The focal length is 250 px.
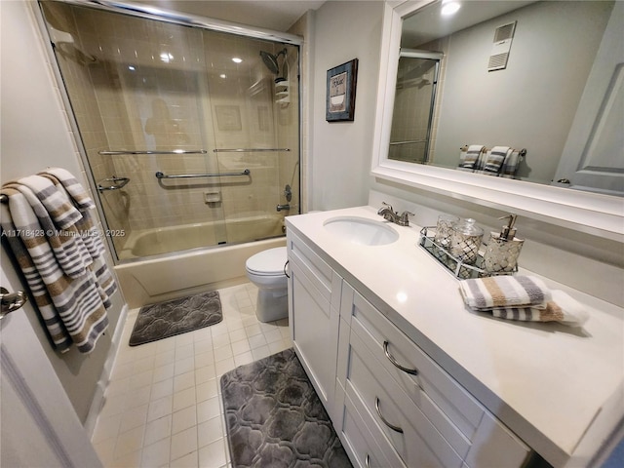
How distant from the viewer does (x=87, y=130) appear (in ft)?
5.62

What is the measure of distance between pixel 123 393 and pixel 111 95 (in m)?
2.29

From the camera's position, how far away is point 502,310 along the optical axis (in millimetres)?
585

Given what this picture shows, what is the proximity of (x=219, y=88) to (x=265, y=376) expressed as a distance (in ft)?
8.19

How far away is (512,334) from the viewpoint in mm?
545

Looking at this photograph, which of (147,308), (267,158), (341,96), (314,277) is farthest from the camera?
(267,158)

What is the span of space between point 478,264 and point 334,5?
1.79m

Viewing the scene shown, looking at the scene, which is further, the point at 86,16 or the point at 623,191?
the point at 86,16

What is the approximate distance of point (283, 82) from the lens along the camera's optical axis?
2.32 meters

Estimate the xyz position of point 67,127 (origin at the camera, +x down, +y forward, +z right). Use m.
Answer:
(-0.64, 1.48, -1.46)

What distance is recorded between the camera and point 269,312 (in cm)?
182

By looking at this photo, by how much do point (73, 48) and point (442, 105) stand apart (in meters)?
2.35

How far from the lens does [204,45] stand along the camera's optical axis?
215 centimetres

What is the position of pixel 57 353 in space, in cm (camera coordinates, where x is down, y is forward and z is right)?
(48, 99, -102)

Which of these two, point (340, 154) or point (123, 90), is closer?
point (340, 154)

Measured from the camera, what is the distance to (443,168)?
41.8 inches

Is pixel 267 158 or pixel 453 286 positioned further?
pixel 267 158

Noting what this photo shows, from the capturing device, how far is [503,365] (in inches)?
18.6

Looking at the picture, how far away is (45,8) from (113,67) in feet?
2.44

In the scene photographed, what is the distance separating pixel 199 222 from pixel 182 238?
237 mm

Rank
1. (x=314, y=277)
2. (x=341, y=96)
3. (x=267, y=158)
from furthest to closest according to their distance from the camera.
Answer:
1. (x=267, y=158)
2. (x=341, y=96)
3. (x=314, y=277)

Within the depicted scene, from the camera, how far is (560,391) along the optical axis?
0.42 metres

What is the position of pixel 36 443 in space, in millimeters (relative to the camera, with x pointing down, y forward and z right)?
(556, 662, -733)
